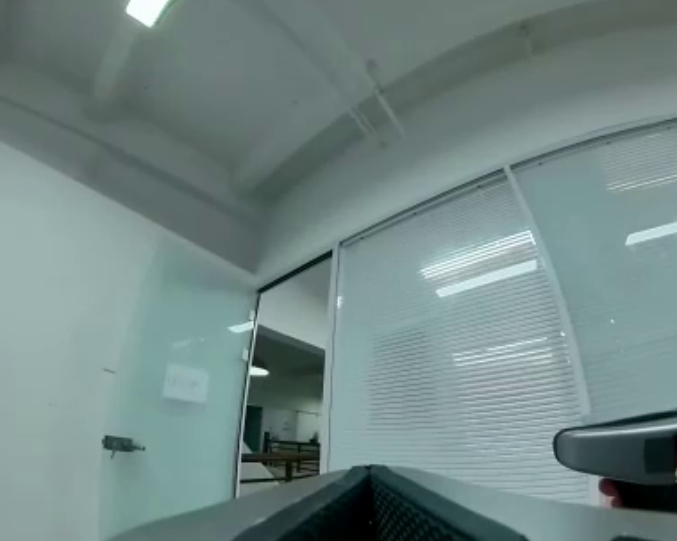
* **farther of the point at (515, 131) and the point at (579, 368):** The point at (515, 131)
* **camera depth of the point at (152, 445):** 4 feet
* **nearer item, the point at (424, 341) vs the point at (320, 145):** The point at (424, 341)
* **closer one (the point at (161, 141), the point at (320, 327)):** The point at (161, 141)
